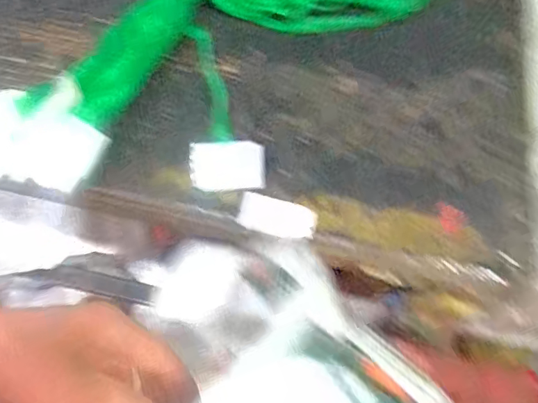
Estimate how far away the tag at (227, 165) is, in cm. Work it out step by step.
Endpoints: (189, 168), (265, 163)
Physical size ≈ 7.0 cm
Apparent size = √((265 - 189)² + (168 - 163)²) = 76 px
Focal length ≈ 510 px
Depth = focal length · physical size / apparent size = 510 · 7.0 / 76 = 47.0 cm
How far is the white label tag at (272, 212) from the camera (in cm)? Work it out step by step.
Endpoints: (238, 207), (316, 228)
Physical size ≈ 7.3 cm
Apparent size = √((316 - 238)² + (228 - 207)²) = 81 px
Depth = focal length · physical size / apparent size = 510 · 7.3 / 81 = 46.0 cm
